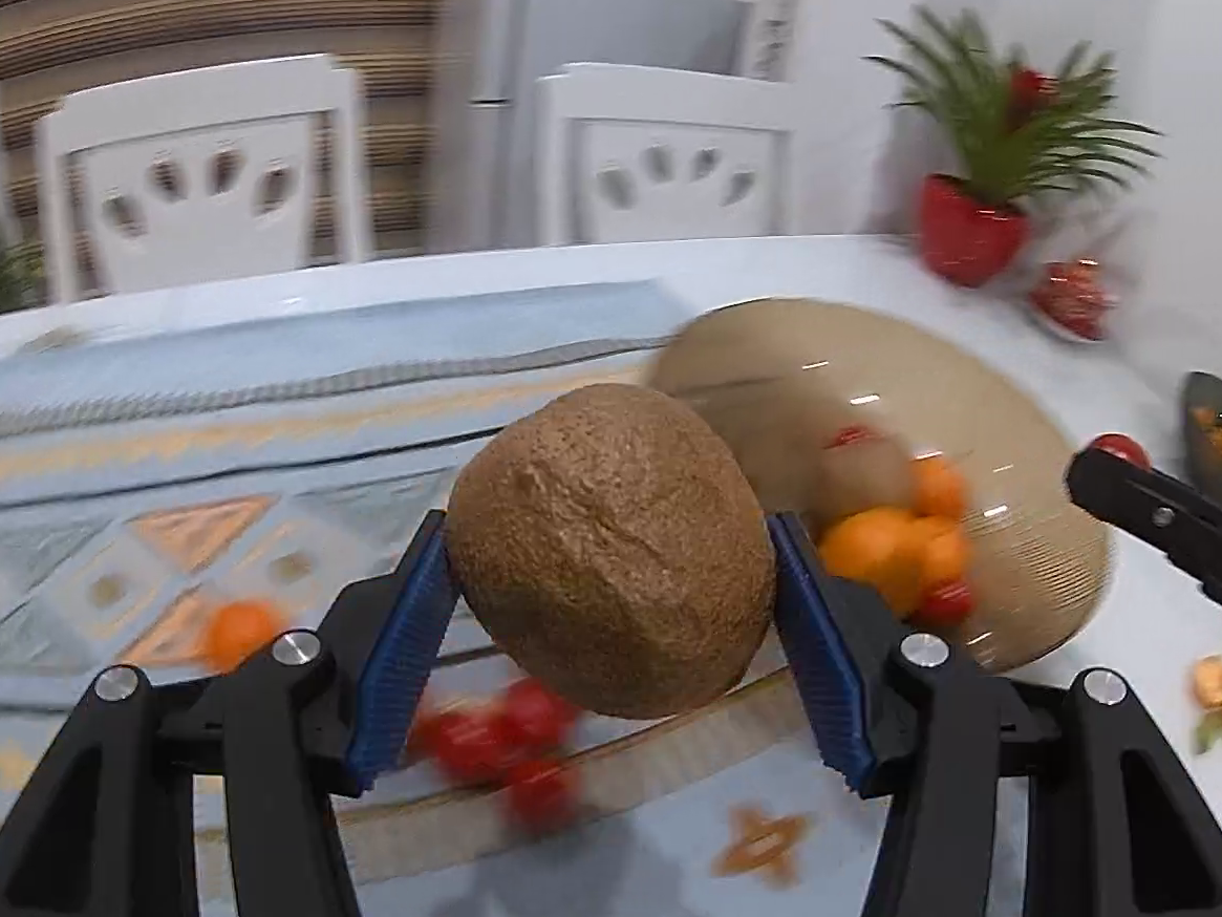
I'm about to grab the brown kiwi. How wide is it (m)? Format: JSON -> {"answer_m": 0.049}
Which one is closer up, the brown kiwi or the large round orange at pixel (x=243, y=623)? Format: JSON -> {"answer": "brown kiwi"}
